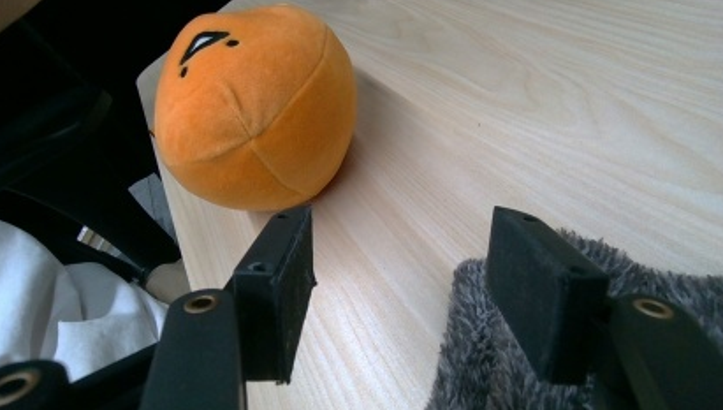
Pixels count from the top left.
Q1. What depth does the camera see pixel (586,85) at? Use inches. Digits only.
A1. 8.2

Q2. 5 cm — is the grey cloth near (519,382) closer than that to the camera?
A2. nope

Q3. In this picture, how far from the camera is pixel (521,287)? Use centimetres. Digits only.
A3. 8.3

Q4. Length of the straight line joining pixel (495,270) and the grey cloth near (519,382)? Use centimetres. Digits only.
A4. 3.6

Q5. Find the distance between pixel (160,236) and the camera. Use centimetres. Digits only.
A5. 53.4

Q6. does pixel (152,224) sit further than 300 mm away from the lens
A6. yep

